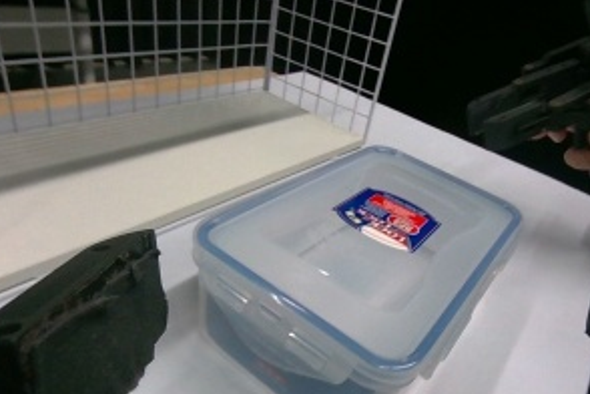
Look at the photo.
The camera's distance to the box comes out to 0.21 m.
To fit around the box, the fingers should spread 0.13 m.
